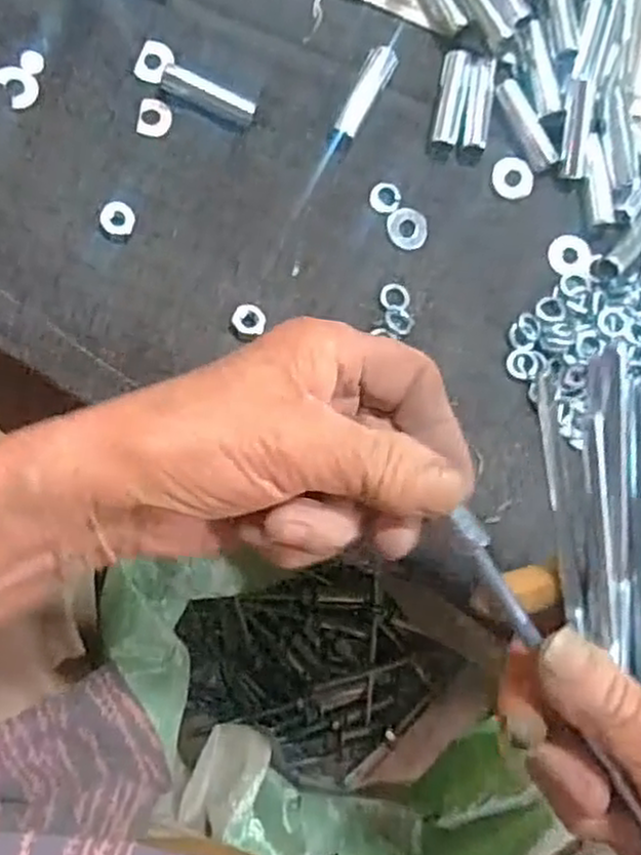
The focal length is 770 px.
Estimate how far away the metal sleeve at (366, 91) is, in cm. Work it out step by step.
Edges: (389, 46), (342, 136)
Actual size: about 4.5 cm
Size in the image = sqrt((389 - 342)^2 + (136 - 46)^2) = 102 px
Depth = focal length * actual size / size in the image = 770 * 4.5 / 102 = 34.0 cm
